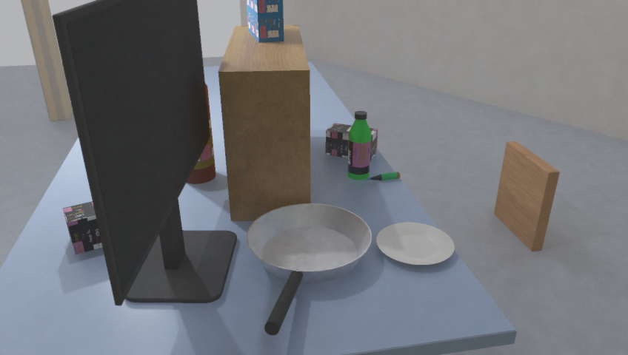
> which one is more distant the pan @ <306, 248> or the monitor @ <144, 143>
The pan
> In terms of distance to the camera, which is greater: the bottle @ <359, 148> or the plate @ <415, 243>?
The bottle
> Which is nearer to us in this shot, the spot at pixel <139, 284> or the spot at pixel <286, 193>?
The spot at pixel <139, 284>
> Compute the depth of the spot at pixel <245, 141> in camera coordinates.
103.8 centimetres
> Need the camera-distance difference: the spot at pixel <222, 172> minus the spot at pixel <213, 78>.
-81.1 centimetres
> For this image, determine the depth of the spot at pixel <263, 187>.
108.7 centimetres
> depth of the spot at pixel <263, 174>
107.3 centimetres
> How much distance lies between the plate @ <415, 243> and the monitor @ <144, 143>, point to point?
56.5 centimetres
